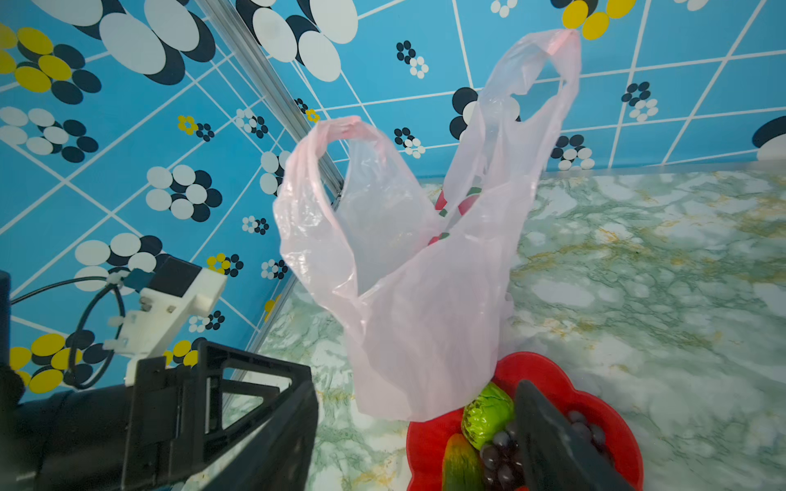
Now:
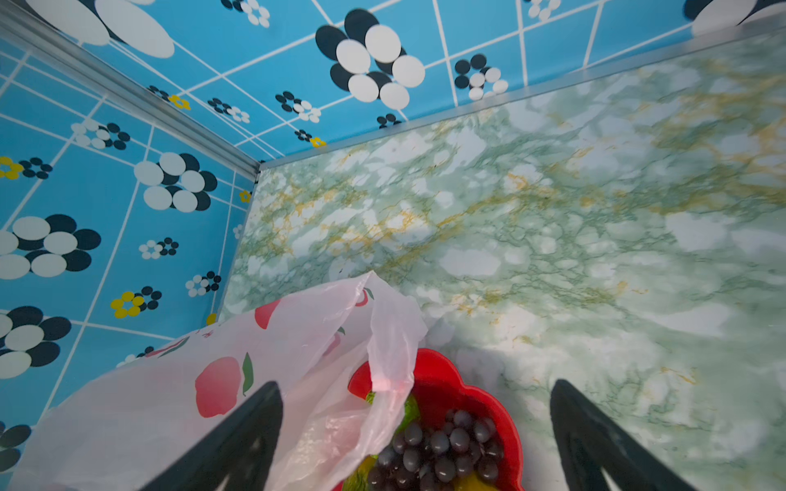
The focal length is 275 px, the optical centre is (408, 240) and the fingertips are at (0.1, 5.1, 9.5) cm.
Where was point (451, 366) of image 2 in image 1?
[559, 371]
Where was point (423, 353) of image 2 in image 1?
[525, 355]
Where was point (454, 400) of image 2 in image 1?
[563, 402]
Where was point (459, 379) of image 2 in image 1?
[569, 383]
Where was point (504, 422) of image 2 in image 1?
[620, 430]
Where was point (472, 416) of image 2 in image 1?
[587, 419]
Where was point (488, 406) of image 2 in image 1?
[603, 415]
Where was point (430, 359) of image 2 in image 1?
[534, 362]
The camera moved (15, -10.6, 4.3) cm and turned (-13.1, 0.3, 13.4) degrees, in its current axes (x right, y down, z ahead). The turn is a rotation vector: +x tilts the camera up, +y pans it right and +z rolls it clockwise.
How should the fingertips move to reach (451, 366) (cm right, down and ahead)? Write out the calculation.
Match in image 1: (559, 371)
Lens distortion: small
With the camera's turn undone = (559, 371) rotated by (13.1, -0.3, -13.4) degrees = (565, 266)
Shift in x = 565 - 451 = 114 px
Pixels from centre = 565 - 408 = 157 px
Depth = (focal length * move right - pixels from centre * move ahead) / shift = (275 * 15 - 157 * 4.3) / 114 = (4125 - 675.1) / 114 = 3449.9 / 114 = 30.3 cm
Right of the camera ~ 4.7 cm
Down from the camera ~ 13.0 cm
From the fingertips = (right, down, depth) - fingertips = (4.7, 13.0, 30.3) - (0.1, 5.1, 9.5) = (4.6, 7.9, 20.8) cm
Between the fingers? no
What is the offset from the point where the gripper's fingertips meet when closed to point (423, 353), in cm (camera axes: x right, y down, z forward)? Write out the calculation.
Match in image 1: (525, 355)
Lens distortion: small
With the camera's turn undone = (525, 355) rotated by (13.1, -0.3, -13.4) degrees = (532, 259)
Shift in x = 532 - 423 = 109 px
Pixels from centre = 532 - 408 = 124 px
Depth = (focal length * move right - pixels from centre * move ahead) / shift = (275 * 15 - 124 * 4.3) / 109 = (4125 - 533.2) / 109 = 3591.8 / 109 = 33.0 cm
Right of the camera ~ 1.8 cm
Down from the camera ~ 12.7 cm
From the fingertips = (right, down, depth) - fingertips = (1.8, 12.7, 33.0) - (0.1, 5.1, 9.5) = (1.7, 7.6, 23.5) cm
Between the fingers? no
